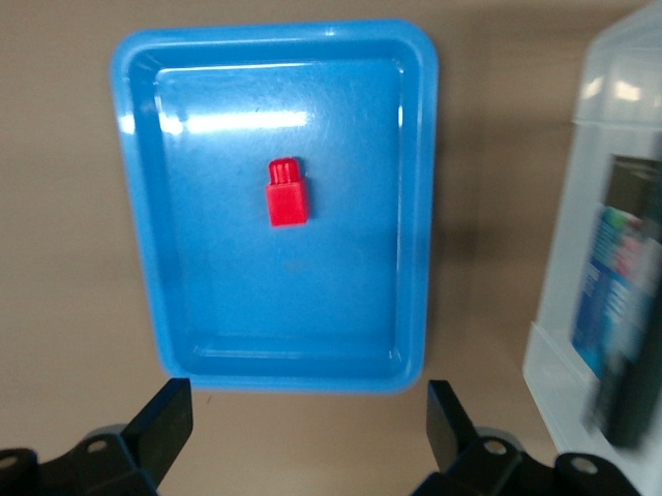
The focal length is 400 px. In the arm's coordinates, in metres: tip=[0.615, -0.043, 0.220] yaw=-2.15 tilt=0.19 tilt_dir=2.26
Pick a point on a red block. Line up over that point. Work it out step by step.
Red block: pixel (286, 194)
Going straight down, the gripper lands at: (336, 256)
Gap right in the picture ≈ -0.037 m
Gap up in the picture ≈ 0.063 m
Picture right, in the arm's axes = (cos(yaw), sin(yaw)) = (cos(-2.15), sin(-2.15)) = (-0.547, -0.837)
Picture up, in the arm's axes = (-sin(yaw), cos(yaw)) = (0.837, -0.547)
Move = gap right * picture right + gap up * picture up = -0.037 * (-0.547, -0.837) + 0.063 * (0.837, -0.547) = (0.073, -0.003) m
New position = tip + move = (0.615, -0.043) + (0.073, -0.003) = (0.688, -0.046) m
Distance to move = sqrt(0.073^2 + (-0.003)^2) = 0.073 m
Lined up before the move (within 0.02 m)? 0.073 >= 0.02, so no
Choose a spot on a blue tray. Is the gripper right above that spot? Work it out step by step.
Blue tray: pixel (145, 257)
Going straight down, the gripper lands at: (336, 256)
Gap right in the picture ≈ -0.175 m
Gap up in the picture ≈ 0.004 m
Picture right, in the arm's axes = (cos(yaw), sin(yaw)) = (cos(-2.15), sin(-2.15)) = (-0.547, -0.837)
Picture up, in the arm's axes = (-sin(yaw), cos(yaw)) = (0.837, -0.547)
Move = gap right * picture right + gap up * picture up = -0.175 * (-0.547, -0.837) + 0.004 * (0.837, -0.547) = (0.099, 0.144) m
New position = tip + move = (0.615, -0.043) + (0.099, 0.144) = (0.714, 0.101) m
Distance to move = sqrt(0.099^2 + 0.144^2) = 0.175 m
Lined up (within 0.02 m)? 0.175 >= 0.02, so no
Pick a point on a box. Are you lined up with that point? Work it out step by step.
Box: pixel (622, 155)
Going straight down, the gripper lands at: (336, 256)
Gap right in the picture ≈ 0.201 m
Gap up in the picture ≈ 0.092 m
Picture right, in the arm's axes = (cos(yaw), sin(yaw)) = (cos(-2.15), sin(-2.15)) = (-0.547, -0.837)
Picture up, in the arm's axes = (-sin(yaw), cos(yaw)) = (0.837, -0.547)
Move = gap right * picture right + gap up * picture up = 0.201 * (-0.547, -0.837) + 0.092 * (0.837, -0.547) = (-0.033, -0.219) m
New position = tip + move = (0.615, -0.043) + (-0.033, -0.219) = (0.582, -0.262) m
Distance to move = sqrt((-0.033)^2 + (-0.219)^2) = 0.221 m
Lined up (within 0.02 m)? 0.221 >= 0.02, so no
